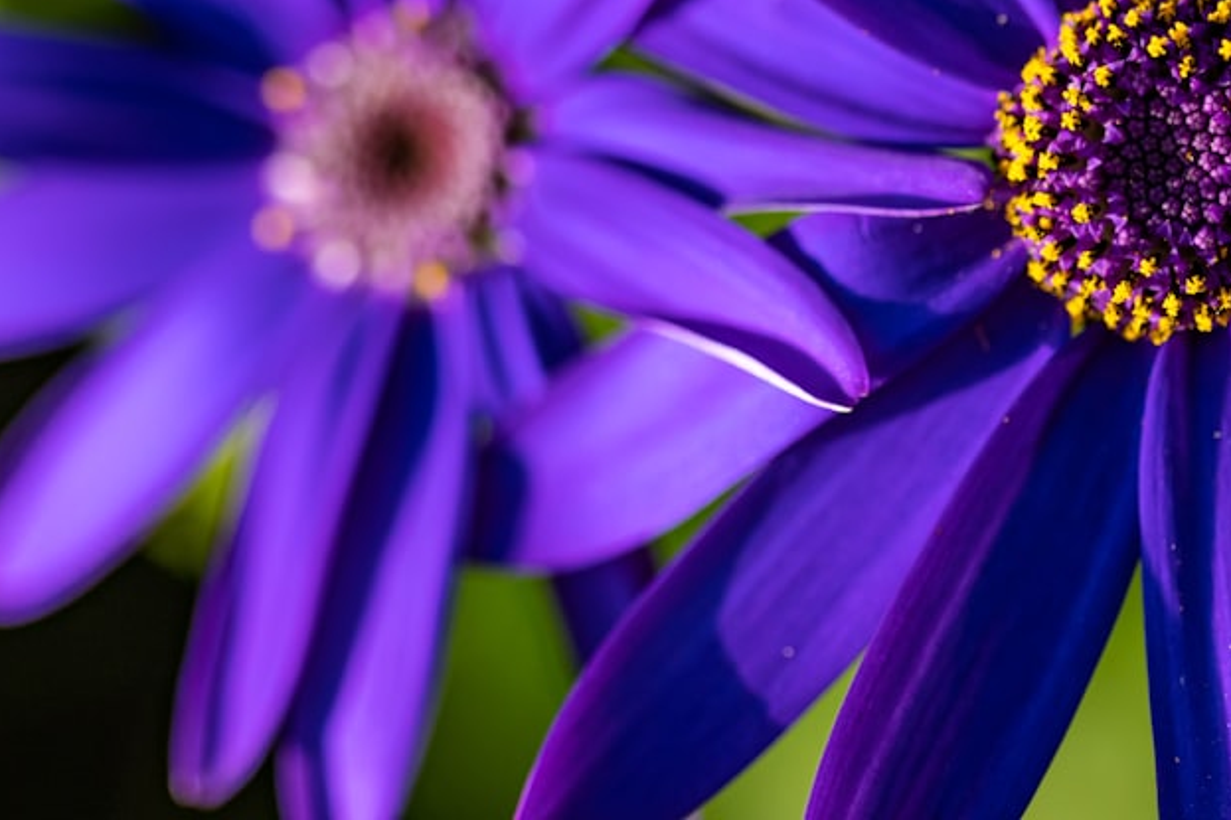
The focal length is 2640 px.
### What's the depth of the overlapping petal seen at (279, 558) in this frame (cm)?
9.9 centimetres

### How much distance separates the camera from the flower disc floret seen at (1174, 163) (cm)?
8.6 centimetres

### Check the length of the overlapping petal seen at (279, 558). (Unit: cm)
2.0 centimetres

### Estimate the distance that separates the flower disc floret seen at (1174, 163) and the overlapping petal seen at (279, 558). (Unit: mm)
38 millimetres

